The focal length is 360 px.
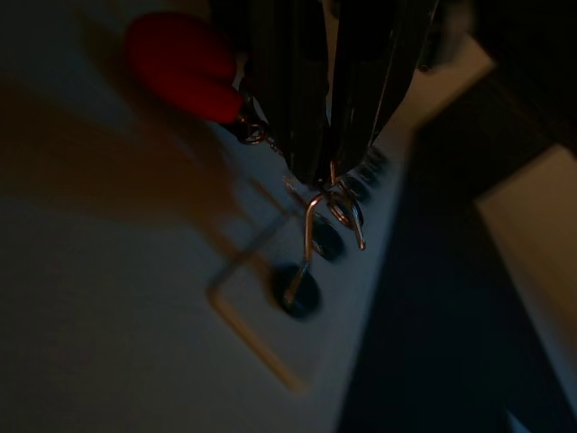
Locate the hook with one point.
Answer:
(308,231)

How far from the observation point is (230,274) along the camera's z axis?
0.323 ft

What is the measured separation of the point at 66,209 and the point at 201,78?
41mm

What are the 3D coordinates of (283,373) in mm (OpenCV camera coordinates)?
(-1, 38, 88)

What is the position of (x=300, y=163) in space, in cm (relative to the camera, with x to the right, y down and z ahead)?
(0.3, -1.3, 7.9)

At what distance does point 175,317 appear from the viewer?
7.9cm

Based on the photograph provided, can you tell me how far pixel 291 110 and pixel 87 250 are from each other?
5.1 centimetres

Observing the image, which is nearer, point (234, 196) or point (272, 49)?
point (272, 49)

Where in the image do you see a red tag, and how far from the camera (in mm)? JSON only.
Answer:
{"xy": [180, 69], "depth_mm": 86}

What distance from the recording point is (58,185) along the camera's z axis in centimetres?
7.7

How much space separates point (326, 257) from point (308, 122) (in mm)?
54

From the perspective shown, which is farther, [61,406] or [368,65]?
[368,65]

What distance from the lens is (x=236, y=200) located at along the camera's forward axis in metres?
0.103

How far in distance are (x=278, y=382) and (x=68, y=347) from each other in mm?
54

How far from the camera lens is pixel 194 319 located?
3.08 inches

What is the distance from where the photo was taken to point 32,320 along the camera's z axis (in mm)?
49

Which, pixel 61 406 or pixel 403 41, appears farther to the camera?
pixel 403 41

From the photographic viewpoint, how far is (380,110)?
8.0 centimetres

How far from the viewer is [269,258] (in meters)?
0.111

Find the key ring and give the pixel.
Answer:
(343, 204)
